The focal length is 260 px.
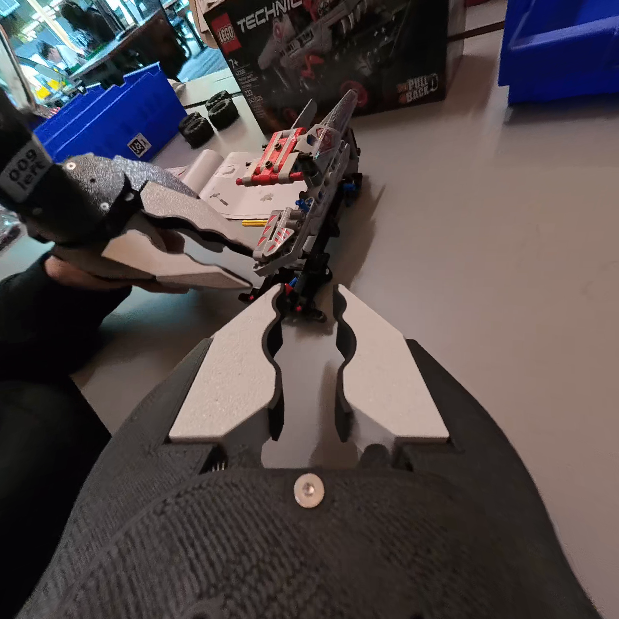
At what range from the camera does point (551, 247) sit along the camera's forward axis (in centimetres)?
16.7

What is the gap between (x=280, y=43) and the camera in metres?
0.294

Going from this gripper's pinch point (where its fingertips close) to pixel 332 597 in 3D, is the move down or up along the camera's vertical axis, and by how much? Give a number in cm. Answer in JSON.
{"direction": "down", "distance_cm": 5.7}

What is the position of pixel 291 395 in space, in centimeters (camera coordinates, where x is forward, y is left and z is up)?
(18.6, 1.3, -6.2)

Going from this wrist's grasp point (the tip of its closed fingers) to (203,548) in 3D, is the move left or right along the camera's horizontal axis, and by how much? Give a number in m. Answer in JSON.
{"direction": "left", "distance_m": 0.017}

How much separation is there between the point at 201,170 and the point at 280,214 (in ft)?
1.020

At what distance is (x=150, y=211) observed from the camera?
192 mm

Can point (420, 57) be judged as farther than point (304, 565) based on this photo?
Yes

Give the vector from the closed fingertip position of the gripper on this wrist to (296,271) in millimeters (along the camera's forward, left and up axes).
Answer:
(50, 10, 15)

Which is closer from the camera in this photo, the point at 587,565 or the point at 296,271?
the point at 587,565

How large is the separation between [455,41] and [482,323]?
309 millimetres

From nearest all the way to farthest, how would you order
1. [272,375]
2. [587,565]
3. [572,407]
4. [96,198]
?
[272,375]
[587,565]
[572,407]
[96,198]

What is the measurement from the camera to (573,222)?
6.65 inches

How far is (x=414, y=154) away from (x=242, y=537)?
0.312 m

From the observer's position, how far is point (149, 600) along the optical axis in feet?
0.124

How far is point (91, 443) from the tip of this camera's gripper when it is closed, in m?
0.272

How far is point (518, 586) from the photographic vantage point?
0.128ft

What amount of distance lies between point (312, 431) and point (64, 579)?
0.452ft

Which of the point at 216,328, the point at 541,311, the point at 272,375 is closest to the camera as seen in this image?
the point at 272,375

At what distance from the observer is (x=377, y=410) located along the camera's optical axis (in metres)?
0.069

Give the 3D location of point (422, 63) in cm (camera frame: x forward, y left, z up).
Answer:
(26.2, -11.4, 24.8)

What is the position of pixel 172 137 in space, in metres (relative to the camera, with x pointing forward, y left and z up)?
(0.597, 0.315, 0.396)

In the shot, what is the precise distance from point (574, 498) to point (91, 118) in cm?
98.6

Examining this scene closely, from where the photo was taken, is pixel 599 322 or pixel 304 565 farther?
pixel 599 322

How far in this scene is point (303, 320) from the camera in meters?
0.213

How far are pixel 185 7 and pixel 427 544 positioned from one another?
224.80 inches

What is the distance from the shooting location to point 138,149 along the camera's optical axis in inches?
21.94
